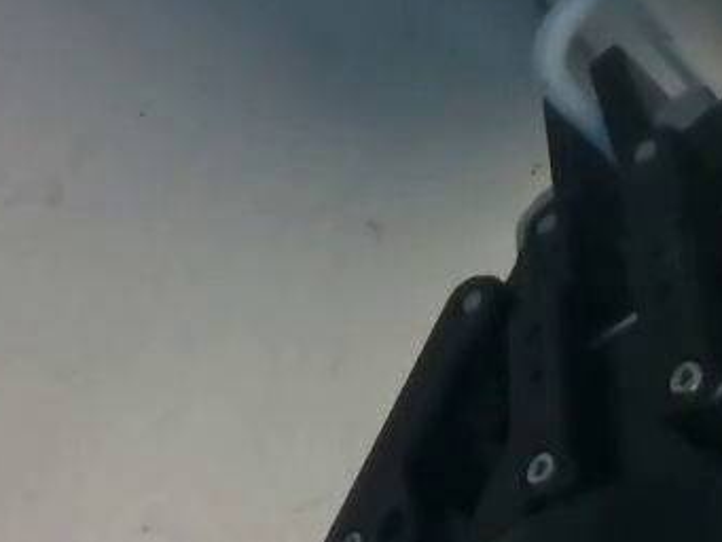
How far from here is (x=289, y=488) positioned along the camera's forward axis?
58.1cm

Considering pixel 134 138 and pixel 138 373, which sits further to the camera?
pixel 138 373

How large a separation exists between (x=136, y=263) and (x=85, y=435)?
0.077 m

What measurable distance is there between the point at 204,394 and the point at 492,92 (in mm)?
177

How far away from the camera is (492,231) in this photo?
1.860 ft

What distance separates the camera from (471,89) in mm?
538

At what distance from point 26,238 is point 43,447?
0.298ft

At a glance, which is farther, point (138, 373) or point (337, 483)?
point (337, 483)

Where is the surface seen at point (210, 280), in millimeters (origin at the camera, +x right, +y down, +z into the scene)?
(-61, 4, 532)

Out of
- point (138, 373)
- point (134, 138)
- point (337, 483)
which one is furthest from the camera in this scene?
point (337, 483)

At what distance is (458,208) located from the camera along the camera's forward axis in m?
0.557

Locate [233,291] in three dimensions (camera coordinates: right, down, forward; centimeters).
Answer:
(-5.2, 0.8, 53.7)

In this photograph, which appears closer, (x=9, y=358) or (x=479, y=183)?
(x=9, y=358)

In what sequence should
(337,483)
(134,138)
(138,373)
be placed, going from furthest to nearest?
(337,483), (138,373), (134,138)

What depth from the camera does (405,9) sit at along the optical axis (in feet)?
1.691

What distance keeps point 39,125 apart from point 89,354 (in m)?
0.096

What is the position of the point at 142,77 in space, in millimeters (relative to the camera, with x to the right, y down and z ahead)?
(-81, -72, 493)

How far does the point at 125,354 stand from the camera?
531mm

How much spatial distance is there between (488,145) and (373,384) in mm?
119

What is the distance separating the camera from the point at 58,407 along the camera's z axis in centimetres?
53.0

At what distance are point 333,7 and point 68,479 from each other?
0.222 meters

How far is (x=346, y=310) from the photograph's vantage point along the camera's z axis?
558mm

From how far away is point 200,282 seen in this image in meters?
0.531
